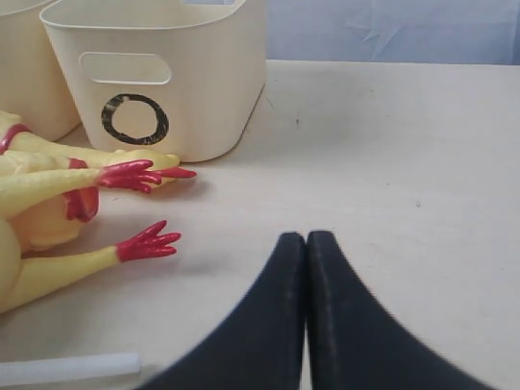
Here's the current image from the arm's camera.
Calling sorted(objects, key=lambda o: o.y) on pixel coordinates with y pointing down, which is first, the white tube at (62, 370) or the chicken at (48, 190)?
the chicken
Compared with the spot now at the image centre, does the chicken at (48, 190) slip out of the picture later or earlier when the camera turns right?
earlier
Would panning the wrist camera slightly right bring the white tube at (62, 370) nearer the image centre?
no
